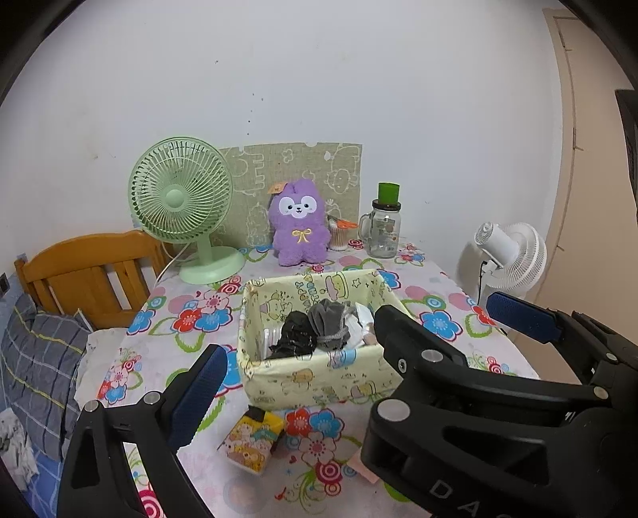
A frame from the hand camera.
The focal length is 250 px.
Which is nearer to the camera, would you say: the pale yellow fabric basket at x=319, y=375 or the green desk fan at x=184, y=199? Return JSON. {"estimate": "pale yellow fabric basket"}
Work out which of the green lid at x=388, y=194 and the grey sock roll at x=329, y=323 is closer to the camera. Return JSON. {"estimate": "grey sock roll"}
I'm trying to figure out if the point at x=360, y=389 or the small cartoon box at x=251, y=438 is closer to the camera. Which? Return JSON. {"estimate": "small cartoon box at x=251, y=438"}
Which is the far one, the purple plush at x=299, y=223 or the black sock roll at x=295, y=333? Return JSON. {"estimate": "purple plush"}
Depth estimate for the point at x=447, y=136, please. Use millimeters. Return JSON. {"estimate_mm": 604}
